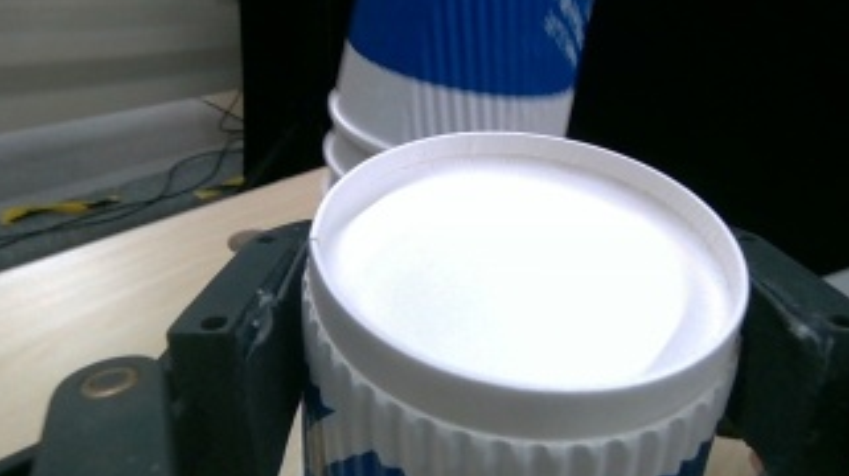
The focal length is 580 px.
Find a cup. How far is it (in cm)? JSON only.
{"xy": [527, 273], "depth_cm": 7.9}
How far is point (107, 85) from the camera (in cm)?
164.6
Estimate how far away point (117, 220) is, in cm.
167.0
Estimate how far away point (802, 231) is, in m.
1.083
